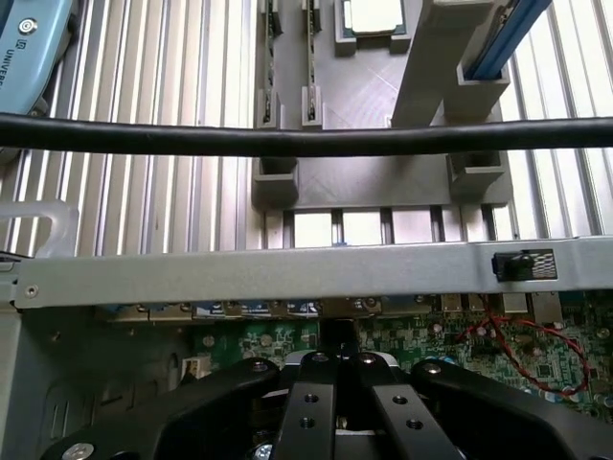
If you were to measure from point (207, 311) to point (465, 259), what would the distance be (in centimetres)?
10.8

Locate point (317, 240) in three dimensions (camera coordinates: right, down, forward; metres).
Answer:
(0.009, 0.005, 0.303)

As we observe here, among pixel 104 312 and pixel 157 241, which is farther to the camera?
pixel 157 241

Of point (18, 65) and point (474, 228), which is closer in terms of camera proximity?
point (474, 228)

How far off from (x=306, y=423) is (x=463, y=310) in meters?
0.20

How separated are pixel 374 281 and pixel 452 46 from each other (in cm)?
16.1

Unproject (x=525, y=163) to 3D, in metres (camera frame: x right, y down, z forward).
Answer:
(0.180, -0.058, 0.307)

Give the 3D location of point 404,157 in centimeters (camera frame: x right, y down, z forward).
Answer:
(8.1, -6.3, 30.8)

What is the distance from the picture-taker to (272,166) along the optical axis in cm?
29.0

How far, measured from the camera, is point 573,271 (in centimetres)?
11.9

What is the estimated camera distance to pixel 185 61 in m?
0.35

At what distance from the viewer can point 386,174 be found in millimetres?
306

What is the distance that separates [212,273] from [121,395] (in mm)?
117

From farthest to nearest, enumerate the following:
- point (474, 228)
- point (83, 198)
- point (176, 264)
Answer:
1. point (83, 198)
2. point (474, 228)
3. point (176, 264)

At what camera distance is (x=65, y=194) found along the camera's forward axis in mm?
323

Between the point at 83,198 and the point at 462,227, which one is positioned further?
the point at 83,198

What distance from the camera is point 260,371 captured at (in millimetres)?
108

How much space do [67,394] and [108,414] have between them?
0.04 meters

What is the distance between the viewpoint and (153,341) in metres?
0.23

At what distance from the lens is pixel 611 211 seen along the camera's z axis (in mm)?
292

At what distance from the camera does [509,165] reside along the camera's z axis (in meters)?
0.30

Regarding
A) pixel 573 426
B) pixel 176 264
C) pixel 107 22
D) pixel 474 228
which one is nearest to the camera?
pixel 573 426

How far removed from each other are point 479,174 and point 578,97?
0.14 metres
